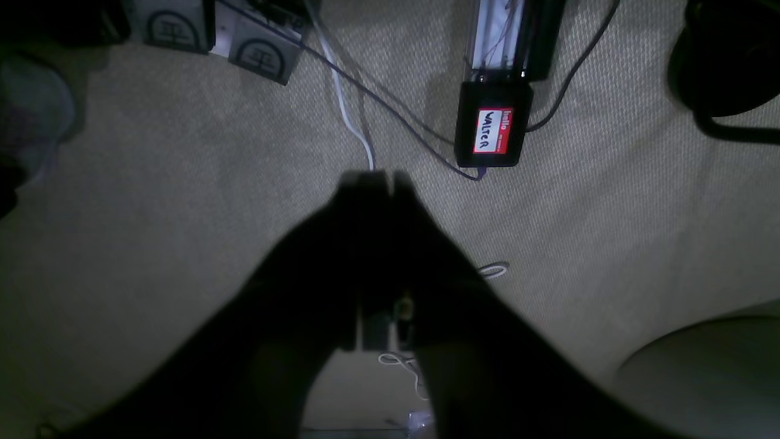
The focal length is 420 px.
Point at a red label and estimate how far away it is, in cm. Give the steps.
Pixel: (494, 129)
Edge pixels: (489, 153), (496, 107)
Apparent size = sqrt((496 - 489)^2 + (153 - 107)^2) = 47 px
Real size ≈ 6.7 cm
Depth = focal length * real size / apparent size = 420 * 6.7 / 47 = 59.9 cm
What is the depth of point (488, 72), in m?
0.61
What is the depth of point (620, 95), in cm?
65.8
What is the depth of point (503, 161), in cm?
63.6
